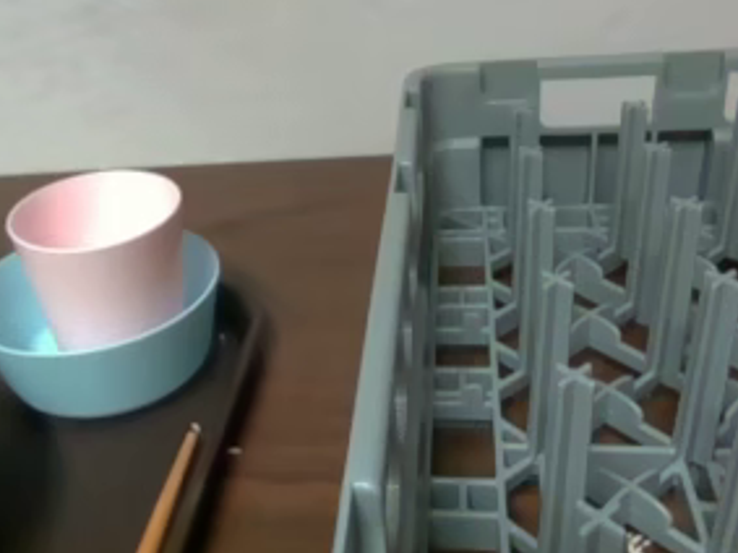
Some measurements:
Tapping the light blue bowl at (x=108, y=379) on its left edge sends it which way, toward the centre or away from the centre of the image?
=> Toward the centre.
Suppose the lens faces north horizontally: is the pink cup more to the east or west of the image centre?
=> West.
